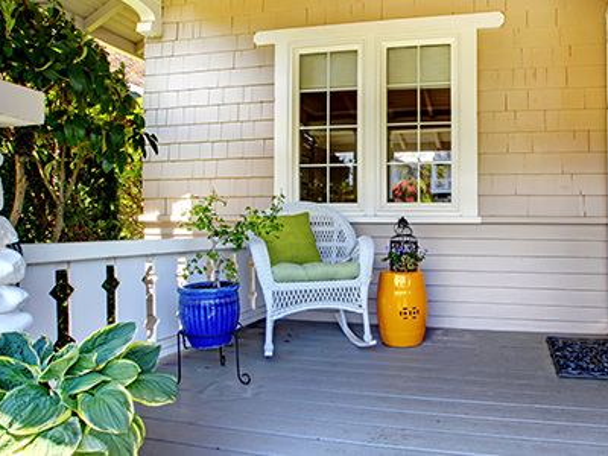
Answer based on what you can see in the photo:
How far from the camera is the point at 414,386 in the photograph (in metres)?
2.14

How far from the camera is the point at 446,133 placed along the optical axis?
10.8 feet

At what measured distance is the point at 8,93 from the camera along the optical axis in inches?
55.2

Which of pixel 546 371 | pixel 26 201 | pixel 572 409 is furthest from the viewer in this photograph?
pixel 26 201

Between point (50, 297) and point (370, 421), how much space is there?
54.7 inches

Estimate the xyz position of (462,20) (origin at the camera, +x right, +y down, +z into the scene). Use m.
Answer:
(1.18, -1.55, 3.20)

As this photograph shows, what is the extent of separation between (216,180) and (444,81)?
2063mm

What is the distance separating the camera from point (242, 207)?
12.7ft

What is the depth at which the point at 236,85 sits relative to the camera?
390 centimetres

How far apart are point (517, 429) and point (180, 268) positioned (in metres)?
1.98

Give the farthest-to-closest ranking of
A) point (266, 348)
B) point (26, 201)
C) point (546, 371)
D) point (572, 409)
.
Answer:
point (26, 201), point (266, 348), point (546, 371), point (572, 409)

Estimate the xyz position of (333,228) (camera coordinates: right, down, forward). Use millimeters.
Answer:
(237, 6, 3421)

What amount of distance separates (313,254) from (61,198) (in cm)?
186

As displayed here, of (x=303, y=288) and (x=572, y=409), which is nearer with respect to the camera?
(x=572, y=409)

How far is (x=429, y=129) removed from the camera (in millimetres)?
3344

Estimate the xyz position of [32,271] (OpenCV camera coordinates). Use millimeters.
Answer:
(-1033, 167, 1866)

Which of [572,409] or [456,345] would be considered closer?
[572,409]

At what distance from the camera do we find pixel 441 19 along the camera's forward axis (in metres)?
3.25

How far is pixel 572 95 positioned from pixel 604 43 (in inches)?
16.1

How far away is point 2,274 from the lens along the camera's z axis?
139 centimetres

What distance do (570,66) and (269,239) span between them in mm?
2466

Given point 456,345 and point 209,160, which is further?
point 209,160

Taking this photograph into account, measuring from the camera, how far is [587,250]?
2977 mm
